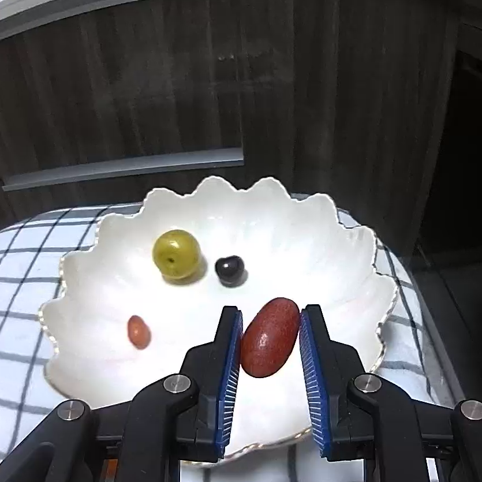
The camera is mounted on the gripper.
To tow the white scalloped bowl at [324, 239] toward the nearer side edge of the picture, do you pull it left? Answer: no
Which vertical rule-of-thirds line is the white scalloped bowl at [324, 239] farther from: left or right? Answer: left
